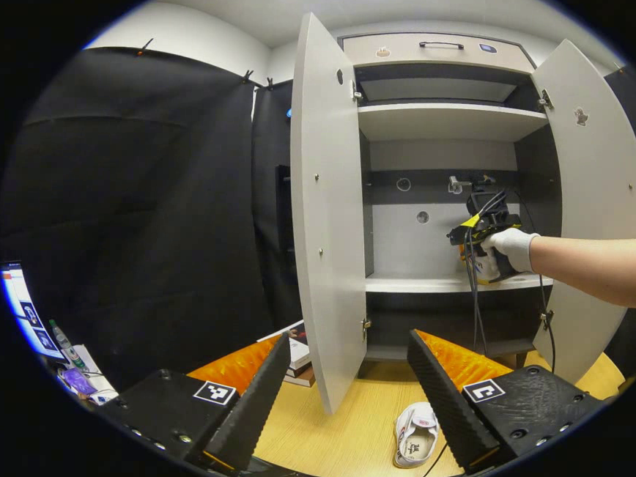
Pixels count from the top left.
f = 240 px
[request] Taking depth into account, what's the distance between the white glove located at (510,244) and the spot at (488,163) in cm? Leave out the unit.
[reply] 43.8
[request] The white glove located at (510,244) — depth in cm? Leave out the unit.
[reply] 27.6
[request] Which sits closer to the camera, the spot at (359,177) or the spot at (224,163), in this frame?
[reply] spot at (359,177)
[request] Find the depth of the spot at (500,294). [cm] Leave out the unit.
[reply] 53.6
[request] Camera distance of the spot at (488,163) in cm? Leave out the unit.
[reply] 54.2
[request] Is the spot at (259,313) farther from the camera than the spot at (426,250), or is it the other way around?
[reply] spot at (259,313)
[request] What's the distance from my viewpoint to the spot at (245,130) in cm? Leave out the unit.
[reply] 95.5
